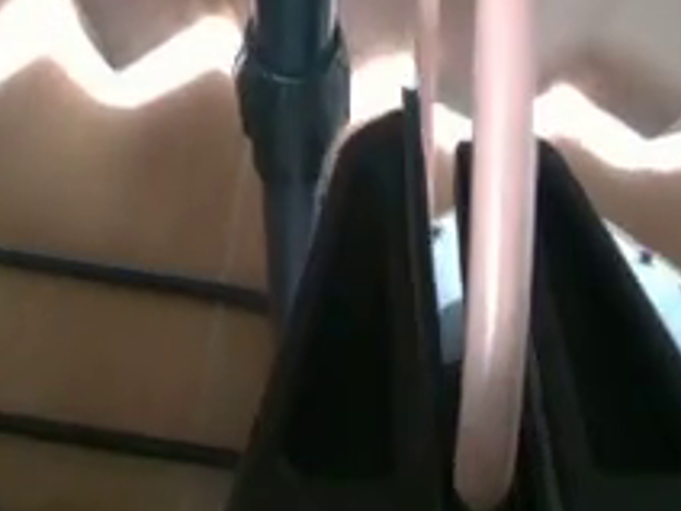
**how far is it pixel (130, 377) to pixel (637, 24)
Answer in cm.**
Somewhere around 57.6 cm.

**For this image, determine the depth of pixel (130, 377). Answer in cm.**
Looks like 101.4 cm.

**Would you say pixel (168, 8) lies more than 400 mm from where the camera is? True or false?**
true

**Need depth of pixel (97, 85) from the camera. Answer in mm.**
Roughly 1050 mm from the viewpoint.

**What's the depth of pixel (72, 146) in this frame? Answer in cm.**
Maybe 103.9 cm.

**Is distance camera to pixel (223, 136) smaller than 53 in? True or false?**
true

